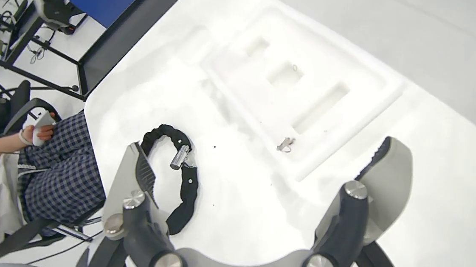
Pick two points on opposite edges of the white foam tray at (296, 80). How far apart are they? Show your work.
True size ~ 20.5 cm
Edges: (246, 122), (344, 38)
Size in pixels = sqrt((344 - 246)**2 + (122 - 38)**2) = 129 px
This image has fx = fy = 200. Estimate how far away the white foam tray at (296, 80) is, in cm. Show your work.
Depth = focal length * true size / size in pixels = 200 * 20.5 / 129 = 31.8 cm
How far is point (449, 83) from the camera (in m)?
0.775
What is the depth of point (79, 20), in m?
2.358
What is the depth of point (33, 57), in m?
2.690
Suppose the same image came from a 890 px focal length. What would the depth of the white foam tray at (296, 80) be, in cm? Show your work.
Depth = focal length * true size / size in pixels = 890 * 20.5 / 129 = 141.4 cm
